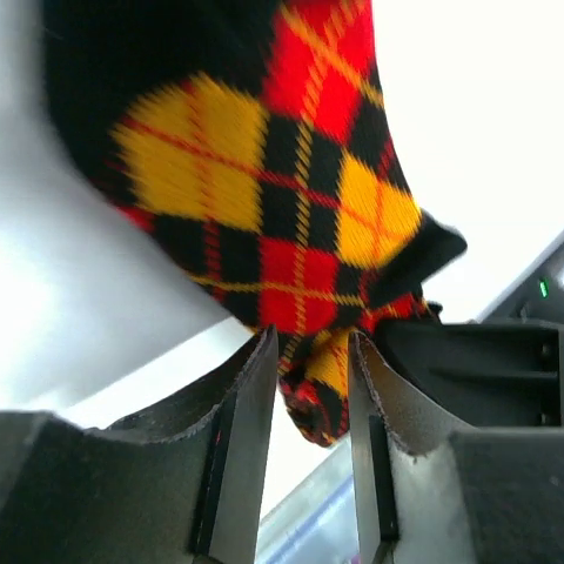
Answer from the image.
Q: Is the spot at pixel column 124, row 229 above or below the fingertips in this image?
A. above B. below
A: A
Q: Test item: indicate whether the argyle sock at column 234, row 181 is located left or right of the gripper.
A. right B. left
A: B
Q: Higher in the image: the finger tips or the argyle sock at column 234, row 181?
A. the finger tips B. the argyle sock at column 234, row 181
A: B
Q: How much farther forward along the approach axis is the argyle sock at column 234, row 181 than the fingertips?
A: 0.6 inches
